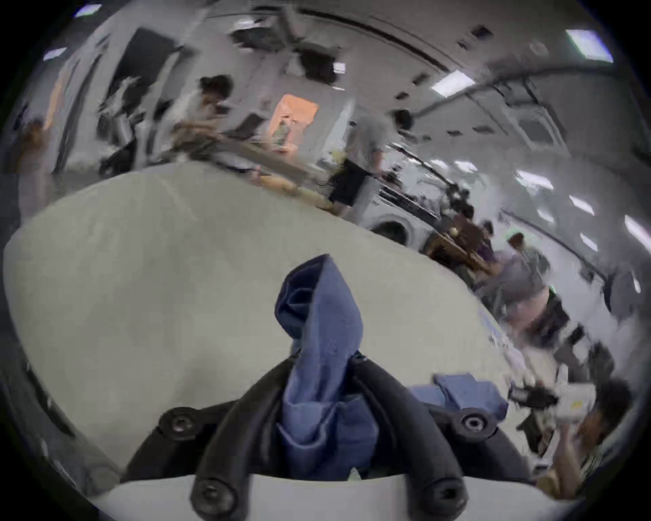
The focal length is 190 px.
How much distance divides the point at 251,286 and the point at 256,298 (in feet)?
0.101

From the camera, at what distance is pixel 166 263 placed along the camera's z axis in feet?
0.911

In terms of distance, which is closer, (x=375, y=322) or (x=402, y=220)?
(x=375, y=322)

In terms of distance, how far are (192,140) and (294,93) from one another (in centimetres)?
547.8

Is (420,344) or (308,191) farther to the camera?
(308,191)

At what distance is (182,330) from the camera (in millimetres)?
209

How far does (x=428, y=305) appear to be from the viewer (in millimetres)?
608

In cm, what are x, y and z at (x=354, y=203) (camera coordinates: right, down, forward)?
(28.6, -58.7, 188.8)

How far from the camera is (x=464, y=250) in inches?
56.89

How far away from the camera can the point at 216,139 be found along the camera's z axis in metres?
0.905

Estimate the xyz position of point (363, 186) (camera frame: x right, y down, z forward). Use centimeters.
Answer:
(36.7, -72.3, 175.3)

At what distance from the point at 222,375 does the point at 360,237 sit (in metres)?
0.837

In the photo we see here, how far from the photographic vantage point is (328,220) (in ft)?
3.065

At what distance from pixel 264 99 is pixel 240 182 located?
559.5cm

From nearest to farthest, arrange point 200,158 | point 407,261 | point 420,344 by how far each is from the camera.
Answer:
point 420,344 → point 407,261 → point 200,158

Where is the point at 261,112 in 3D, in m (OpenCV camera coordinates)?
(-1.920, -4.423, 4.418)

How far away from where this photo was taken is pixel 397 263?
2.728 feet

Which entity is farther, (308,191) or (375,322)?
(308,191)

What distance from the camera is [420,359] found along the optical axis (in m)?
0.362

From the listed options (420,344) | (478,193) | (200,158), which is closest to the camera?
(420,344)

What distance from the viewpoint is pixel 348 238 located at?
824 millimetres

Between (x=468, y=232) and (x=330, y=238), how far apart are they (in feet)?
4.742

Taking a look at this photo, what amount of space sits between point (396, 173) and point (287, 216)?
7.436ft
